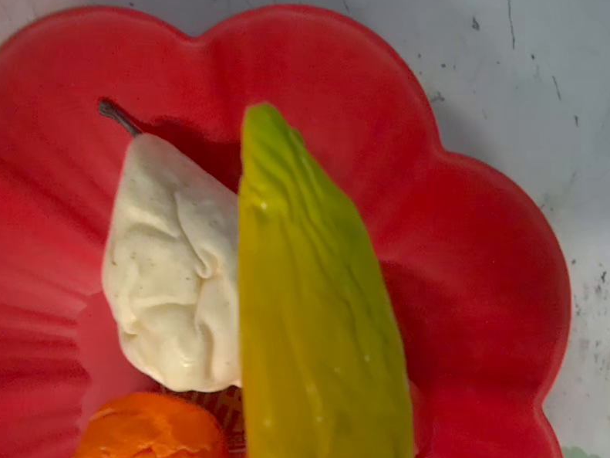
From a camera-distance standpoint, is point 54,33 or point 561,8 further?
point 561,8

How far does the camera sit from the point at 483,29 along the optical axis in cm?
23.0

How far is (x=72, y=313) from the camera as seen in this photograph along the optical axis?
22.1 cm

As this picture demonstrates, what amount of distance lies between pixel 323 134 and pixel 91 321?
0.122m

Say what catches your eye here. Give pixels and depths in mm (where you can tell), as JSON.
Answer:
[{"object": "banana", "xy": [328, 385]}, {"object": "pear", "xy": [172, 281], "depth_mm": 161}]

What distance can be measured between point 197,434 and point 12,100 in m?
0.125

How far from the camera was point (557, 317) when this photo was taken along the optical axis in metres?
0.169

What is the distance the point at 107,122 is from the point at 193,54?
0.143ft

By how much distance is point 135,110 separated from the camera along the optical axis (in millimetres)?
202

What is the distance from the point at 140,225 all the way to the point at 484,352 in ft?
0.412

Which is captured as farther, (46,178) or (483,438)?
(46,178)

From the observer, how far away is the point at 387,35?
232 mm

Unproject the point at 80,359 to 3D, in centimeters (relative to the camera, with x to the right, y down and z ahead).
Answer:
(-9.5, 5.3, 22.0)

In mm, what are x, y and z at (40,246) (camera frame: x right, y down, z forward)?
(-103, 8, 209)

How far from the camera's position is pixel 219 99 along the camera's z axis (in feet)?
0.650

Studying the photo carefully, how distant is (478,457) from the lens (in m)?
0.179

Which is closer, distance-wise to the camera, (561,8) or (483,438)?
(483,438)

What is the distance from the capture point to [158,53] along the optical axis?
0.188 m
